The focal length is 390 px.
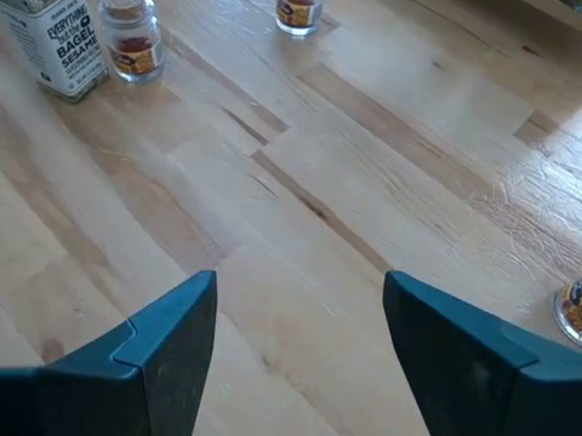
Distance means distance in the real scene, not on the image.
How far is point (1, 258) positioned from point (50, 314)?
50mm

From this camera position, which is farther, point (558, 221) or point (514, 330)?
point (558, 221)

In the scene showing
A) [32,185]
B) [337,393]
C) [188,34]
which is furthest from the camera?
[188,34]

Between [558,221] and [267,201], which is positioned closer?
[267,201]

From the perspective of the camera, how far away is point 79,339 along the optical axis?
208mm

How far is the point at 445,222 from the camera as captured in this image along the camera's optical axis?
27.7cm

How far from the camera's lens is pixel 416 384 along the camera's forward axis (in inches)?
3.53

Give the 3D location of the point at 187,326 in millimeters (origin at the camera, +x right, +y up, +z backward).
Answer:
(-21, -21, -76)

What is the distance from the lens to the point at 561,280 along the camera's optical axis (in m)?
0.27

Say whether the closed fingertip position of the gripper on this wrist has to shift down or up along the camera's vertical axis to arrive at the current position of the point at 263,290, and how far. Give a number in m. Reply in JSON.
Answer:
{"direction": "down", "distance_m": 0.025}

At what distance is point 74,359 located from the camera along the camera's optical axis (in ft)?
0.19

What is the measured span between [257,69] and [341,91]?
7.2cm

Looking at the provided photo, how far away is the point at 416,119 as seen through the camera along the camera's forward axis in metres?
0.32

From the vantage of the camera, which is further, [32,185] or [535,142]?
[535,142]

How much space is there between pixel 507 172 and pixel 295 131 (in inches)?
6.43

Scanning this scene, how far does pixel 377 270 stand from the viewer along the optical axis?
253 mm

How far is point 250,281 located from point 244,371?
0.05m

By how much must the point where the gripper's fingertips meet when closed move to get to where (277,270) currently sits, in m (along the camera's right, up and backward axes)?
(-0.012, -0.014, -0.134)

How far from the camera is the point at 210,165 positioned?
276 millimetres

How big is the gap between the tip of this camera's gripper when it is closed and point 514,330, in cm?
5.2

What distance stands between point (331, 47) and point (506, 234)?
0.21 m

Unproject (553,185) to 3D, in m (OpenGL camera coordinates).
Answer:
(0.196, 0.024, -0.305)

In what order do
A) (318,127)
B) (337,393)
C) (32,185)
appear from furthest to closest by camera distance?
(318,127) → (32,185) → (337,393)

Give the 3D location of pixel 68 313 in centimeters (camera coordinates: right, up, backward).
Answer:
(-12.7, -5.4, -21.4)

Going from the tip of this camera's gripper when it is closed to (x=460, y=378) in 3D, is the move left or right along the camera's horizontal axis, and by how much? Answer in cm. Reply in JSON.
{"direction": "right", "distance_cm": 2.7}

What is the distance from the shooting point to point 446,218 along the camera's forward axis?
0.28 meters
